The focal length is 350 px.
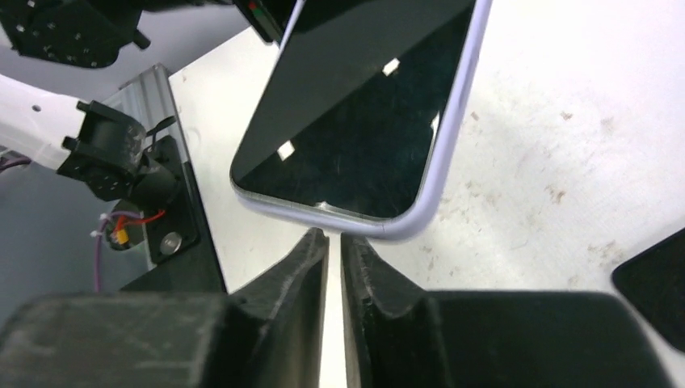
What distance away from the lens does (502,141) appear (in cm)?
38.0

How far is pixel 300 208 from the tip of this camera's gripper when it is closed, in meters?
0.046

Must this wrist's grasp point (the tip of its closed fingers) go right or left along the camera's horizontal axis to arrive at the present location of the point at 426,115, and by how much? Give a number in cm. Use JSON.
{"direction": "right", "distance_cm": 2.8}

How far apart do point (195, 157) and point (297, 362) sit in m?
0.502

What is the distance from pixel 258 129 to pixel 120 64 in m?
0.646

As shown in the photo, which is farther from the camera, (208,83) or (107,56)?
(208,83)

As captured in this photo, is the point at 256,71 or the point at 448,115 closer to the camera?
the point at 448,115

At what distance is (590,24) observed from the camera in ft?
1.352

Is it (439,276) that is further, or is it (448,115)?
(439,276)

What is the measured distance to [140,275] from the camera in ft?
1.457

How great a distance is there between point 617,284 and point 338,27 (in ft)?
1.036

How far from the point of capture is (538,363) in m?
0.030

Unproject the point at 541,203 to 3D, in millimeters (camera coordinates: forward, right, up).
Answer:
(341, 197, -10)

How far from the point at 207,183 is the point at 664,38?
0.568 metres

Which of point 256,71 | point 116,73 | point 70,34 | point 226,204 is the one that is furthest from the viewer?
point 116,73

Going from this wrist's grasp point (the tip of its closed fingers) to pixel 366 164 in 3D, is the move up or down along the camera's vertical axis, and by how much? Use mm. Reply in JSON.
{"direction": "up", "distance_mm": 27}

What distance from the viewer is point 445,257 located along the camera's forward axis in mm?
346

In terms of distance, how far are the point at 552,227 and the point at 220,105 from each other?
0.478 metres

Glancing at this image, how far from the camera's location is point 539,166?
0.358m

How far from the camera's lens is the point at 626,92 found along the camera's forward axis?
0.363 metres

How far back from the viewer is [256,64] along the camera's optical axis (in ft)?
1.857

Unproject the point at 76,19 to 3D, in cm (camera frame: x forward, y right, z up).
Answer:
(21.1, -16.1, 10.6)

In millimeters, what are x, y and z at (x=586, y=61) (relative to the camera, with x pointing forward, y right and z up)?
(393, 279, 150)

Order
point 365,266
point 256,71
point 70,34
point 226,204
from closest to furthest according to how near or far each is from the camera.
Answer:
point 365,266
point 70,34
point 226,204
point 256,71

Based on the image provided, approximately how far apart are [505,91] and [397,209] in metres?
0.381

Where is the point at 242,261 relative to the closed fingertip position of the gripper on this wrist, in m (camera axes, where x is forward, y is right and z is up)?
(0.264, -0.112, -0.062)

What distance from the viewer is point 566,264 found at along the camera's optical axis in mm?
311
